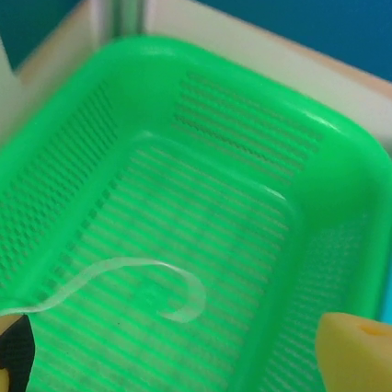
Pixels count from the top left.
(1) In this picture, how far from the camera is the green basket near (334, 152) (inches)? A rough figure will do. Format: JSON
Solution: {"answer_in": 12}
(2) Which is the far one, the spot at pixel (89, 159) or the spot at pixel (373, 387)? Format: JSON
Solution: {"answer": "spot at pixel (89, 159)"}
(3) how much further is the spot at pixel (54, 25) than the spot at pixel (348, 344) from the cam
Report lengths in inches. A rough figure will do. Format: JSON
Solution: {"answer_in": 7}
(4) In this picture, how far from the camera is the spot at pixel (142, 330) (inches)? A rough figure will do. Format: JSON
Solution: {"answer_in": 11}
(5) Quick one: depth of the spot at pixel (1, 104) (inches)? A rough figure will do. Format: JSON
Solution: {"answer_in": 9}
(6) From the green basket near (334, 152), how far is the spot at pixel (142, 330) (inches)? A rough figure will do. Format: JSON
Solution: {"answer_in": 8}
